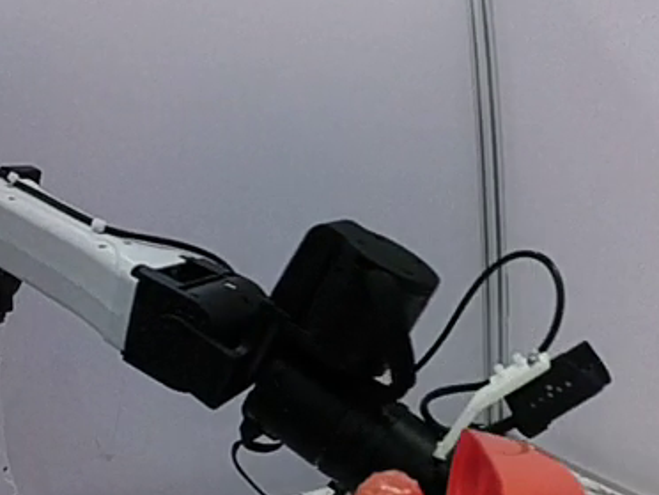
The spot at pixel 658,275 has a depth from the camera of 26.7 inches.
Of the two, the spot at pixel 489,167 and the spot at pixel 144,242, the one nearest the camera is the spot at pixel 144,242.
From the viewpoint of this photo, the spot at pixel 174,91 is 30.7 inches away.
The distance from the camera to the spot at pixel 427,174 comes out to 37.0 inches.
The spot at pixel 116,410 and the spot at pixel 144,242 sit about 18.5 inches from each other.
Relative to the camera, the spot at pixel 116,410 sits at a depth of 30.0 inches.
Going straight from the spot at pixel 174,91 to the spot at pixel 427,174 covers 15.9 inches.
